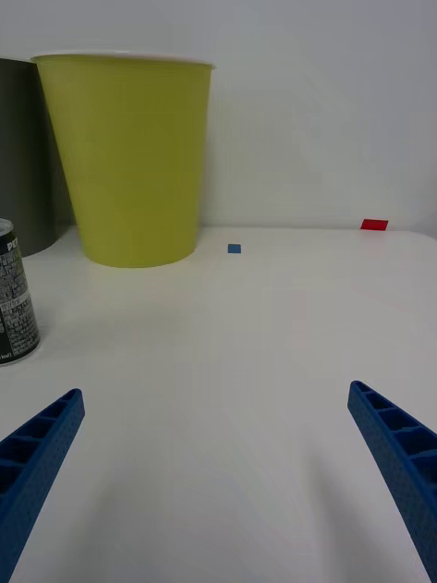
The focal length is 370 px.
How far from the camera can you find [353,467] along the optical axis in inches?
8.25

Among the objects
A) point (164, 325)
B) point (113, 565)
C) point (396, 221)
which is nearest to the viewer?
point (113, 565)

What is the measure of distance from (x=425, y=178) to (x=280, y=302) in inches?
15.31

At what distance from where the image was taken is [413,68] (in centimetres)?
50.5

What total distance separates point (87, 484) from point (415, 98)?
2.037ft

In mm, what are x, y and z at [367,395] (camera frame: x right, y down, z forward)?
(56, 39, 137)

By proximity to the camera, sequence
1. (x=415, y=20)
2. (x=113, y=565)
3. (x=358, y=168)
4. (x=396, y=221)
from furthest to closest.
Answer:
(x=396, y=221) > (x=358, y=168) > (x=415, y=20) > (x=113, y=565)

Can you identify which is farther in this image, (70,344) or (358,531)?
(70,344)

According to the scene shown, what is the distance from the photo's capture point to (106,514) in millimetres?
181

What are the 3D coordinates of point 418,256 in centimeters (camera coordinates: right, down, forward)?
(29.0, -5.1, 52.8)

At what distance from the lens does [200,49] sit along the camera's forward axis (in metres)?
0.488

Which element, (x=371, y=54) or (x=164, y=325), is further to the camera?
(x=371, y=54)

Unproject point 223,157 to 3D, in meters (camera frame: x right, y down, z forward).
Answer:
(0.007, -0.208, 0.564)

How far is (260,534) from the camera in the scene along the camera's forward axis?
6.88 inches

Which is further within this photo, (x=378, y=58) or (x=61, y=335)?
(x=378, y=58)

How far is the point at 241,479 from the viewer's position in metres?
0.201

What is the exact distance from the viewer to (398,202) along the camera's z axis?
1.997ft

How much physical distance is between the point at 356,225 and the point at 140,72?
1.426 ft

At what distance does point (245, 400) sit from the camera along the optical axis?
0.257m

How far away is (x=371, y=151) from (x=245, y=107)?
0.209 metres

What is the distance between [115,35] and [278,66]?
0.224 meters

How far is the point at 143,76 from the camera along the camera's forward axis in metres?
0.347

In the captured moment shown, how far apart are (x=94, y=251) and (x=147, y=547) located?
0.365 meters
